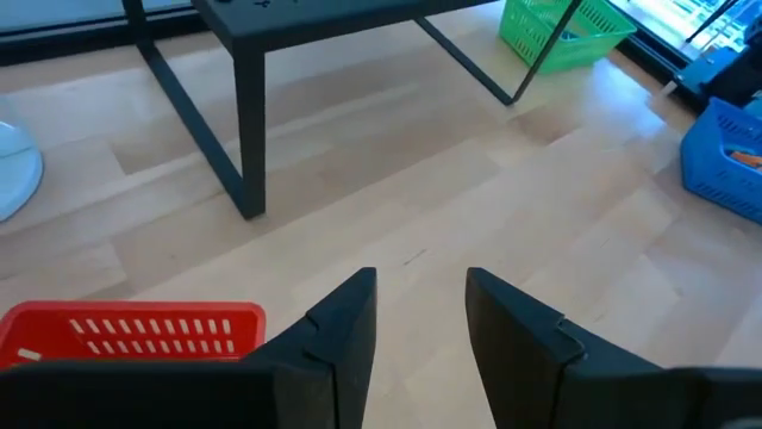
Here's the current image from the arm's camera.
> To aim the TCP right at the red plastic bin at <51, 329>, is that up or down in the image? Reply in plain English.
For the fingers to point right at the red plastic bin at <51, 329>, the wrist-cam view says move down.
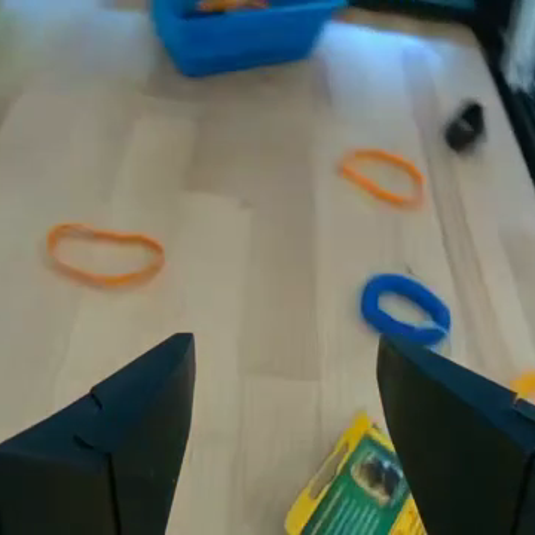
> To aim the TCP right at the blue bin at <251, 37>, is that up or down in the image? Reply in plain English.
For the fingers to point right at the blue bin at <251, 37>, the wrist-cam view says move up.
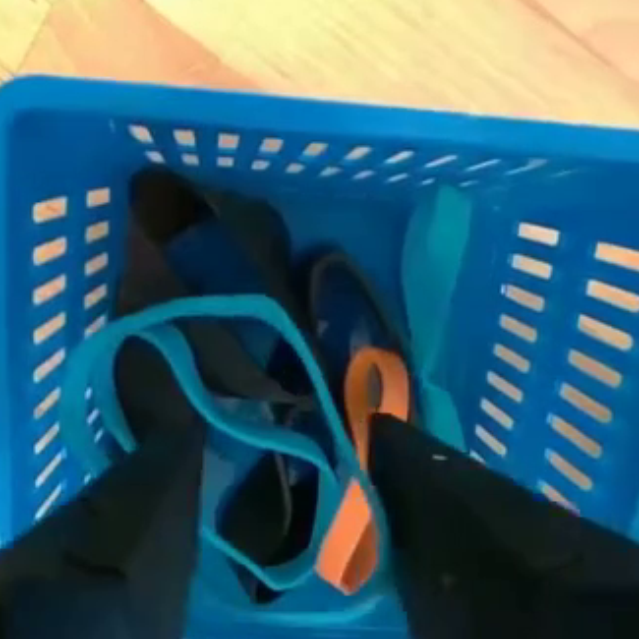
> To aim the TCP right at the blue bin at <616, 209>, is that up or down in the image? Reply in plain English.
For the fingers to point right at the blue bin at <616, 209>, the wrist-cam view says move up.
